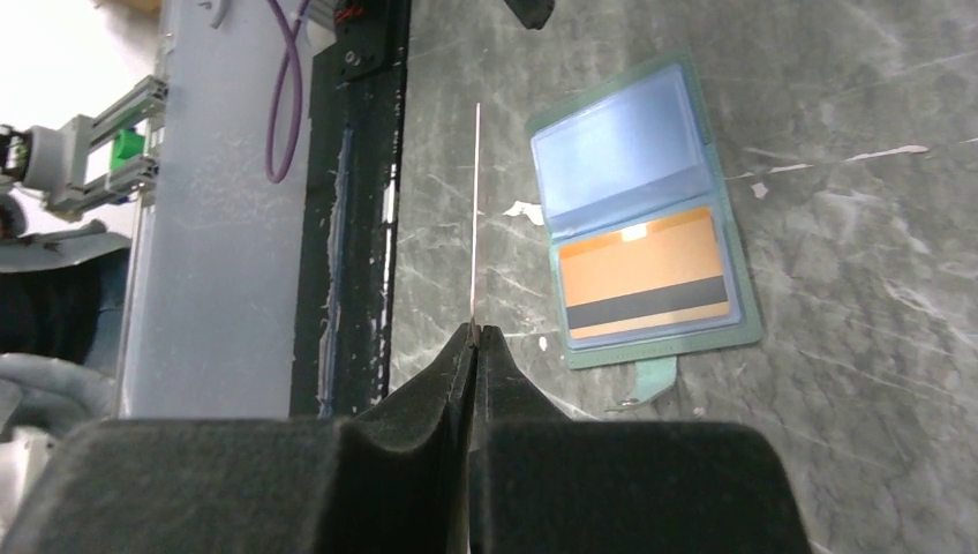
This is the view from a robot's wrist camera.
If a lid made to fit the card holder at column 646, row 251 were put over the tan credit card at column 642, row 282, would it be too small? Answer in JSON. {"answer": "no"}
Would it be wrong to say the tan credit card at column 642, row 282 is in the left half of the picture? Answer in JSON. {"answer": "yes"}
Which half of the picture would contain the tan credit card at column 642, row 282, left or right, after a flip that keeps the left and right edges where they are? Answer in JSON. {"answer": "right"}
